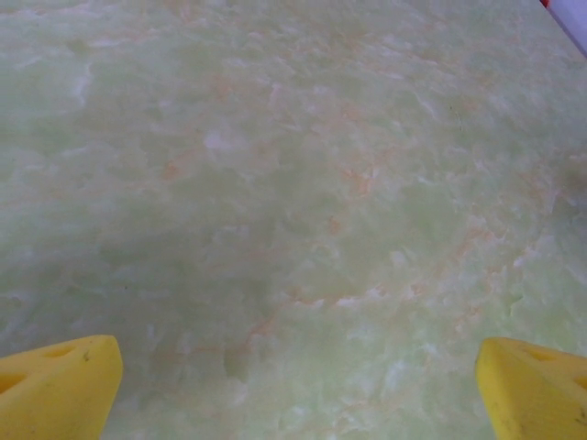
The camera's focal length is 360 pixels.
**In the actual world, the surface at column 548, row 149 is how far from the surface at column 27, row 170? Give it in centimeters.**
approx 49.9 centimeters

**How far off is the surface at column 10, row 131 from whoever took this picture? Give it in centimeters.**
About 22.1 centimeters from the camera.

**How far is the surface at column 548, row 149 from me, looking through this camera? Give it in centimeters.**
The depth is 41.3 centimeters.

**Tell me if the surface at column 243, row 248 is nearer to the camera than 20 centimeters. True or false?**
false

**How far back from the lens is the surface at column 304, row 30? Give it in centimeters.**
It's 36.3 centimeters away.

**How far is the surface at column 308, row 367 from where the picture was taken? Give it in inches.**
It's roughly 8.5 inches from the lens.

